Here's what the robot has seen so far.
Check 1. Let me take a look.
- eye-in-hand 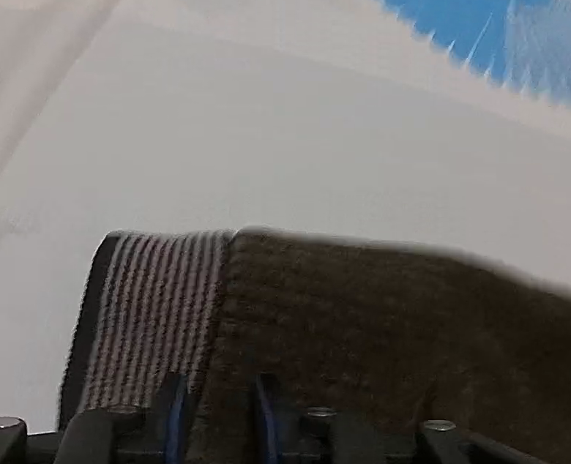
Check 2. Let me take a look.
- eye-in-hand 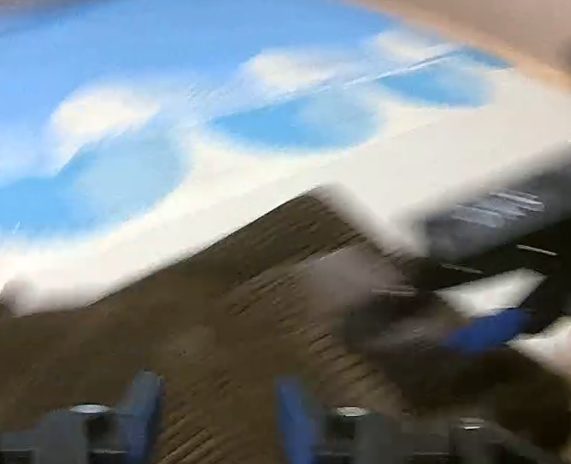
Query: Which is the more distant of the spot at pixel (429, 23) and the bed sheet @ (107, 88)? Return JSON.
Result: {"value": "spot at pixel (429, 23)"}
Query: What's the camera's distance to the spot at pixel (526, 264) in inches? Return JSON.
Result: {"value_in": 7}
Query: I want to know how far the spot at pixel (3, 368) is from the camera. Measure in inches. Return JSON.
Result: {"value_in": 9}
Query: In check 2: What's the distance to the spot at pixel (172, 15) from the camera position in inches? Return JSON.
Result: {"value_in": 40}
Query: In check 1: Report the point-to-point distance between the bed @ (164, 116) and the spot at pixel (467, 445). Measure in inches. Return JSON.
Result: {"value_in": 9}
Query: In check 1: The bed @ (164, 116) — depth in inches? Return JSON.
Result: {"value_in": 11}
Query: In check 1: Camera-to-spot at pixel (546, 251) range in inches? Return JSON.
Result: {"value_in": 11}
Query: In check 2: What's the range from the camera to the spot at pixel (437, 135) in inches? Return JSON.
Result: {"value_in": 26}
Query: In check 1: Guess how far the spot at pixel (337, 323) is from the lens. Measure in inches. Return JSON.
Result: {"value_in": 7}
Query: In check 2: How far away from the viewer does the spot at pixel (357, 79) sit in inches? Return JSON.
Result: {"value_in": 31}
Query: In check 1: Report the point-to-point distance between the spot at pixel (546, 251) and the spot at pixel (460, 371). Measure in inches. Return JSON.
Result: {"value_in": 5}
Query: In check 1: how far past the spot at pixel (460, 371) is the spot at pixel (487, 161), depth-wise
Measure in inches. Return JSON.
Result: {"value_in": 4}
